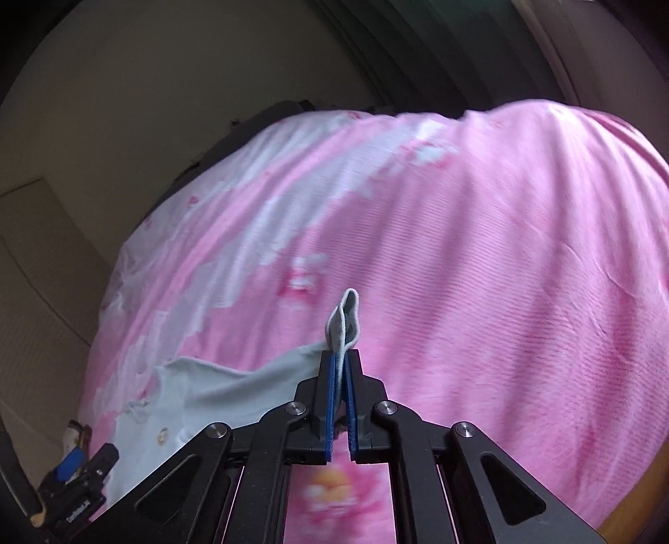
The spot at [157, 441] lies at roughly 25.4 centimetres from the camera.
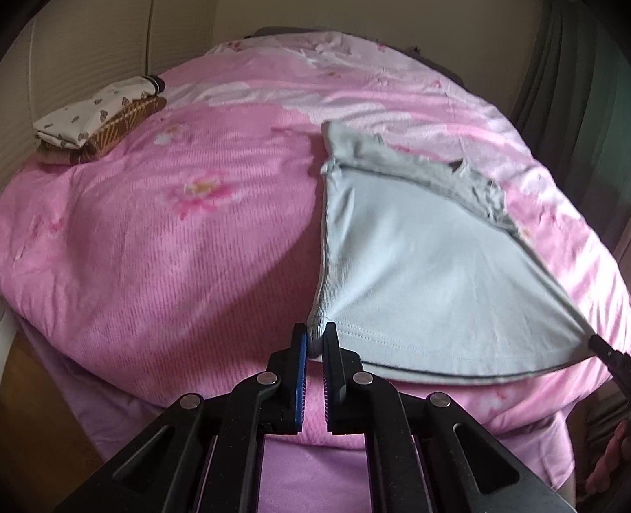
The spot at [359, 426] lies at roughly 6.2 centimetres from the camera.
